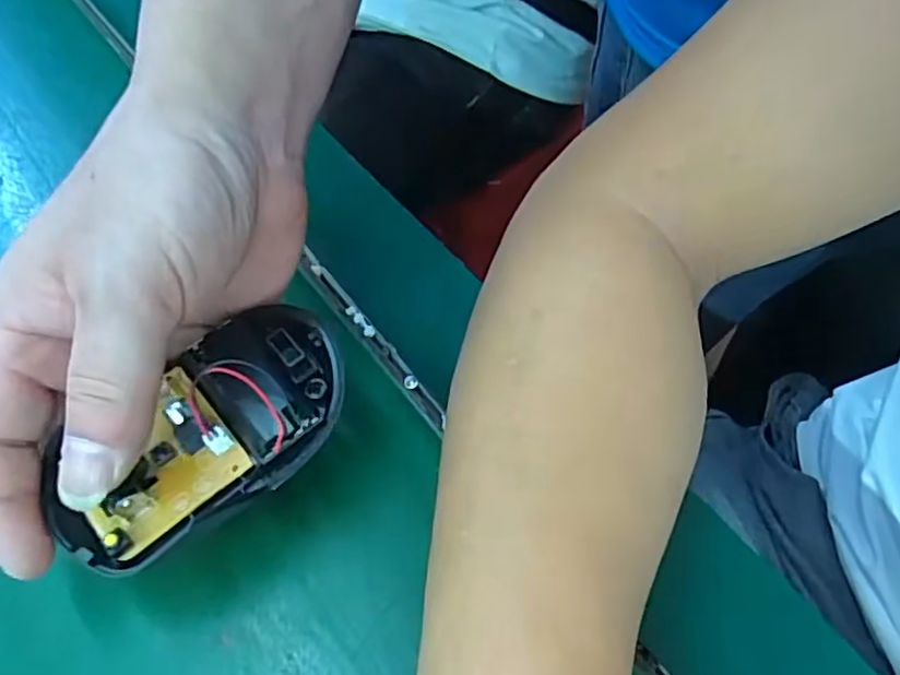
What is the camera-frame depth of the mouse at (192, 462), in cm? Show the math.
Edge pixels: (52, 534), (335, 348)
Real size parallel to the image plane ≈ 10.4 cm
Size in the image = √((335 − 52)² + (534 − 348)²) = 339 px
Focal length ≈ 690 px
Depth = focal length × real size / size in the image = 690 × 10.4 / 339 = 21.2 cm
